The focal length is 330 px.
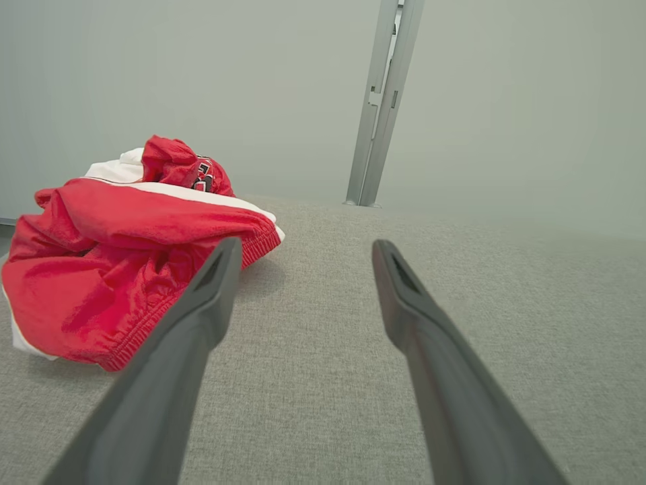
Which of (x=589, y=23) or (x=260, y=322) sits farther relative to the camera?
(x=589, y=23)

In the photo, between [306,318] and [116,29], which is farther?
[116,29]

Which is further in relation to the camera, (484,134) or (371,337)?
(484,134)

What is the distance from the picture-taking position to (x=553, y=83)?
0.69 m

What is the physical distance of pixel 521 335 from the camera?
29.3 centimetres

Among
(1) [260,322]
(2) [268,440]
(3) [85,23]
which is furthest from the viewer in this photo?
(3) [85,23]

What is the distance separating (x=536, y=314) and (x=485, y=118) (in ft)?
1.78

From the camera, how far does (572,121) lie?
0.73 meters

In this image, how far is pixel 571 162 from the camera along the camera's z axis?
30.46 inches

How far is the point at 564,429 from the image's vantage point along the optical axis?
0.748 ft

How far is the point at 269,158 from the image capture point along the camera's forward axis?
0.75 meters

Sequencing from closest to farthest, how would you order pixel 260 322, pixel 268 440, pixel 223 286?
pixel 223 286 → pixel 268 440 → pixel 260 322

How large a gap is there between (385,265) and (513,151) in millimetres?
807

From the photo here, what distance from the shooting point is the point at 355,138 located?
2.411 ft

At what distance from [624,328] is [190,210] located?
0.41m

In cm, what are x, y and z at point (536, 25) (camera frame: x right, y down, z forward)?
(40.8, -41.4, 63.0)

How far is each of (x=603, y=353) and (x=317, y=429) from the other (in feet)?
0.83

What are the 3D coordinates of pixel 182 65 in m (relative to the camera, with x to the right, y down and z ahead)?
(-0.290, -0.368, 0.641)

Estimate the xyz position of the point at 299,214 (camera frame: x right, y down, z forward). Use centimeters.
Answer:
(-3.2, -3.7, 43.1)

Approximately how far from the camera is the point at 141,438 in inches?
2.11

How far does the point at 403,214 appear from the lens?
0.47 m

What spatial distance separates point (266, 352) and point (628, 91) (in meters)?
0.91

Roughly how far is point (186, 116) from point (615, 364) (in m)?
0.78
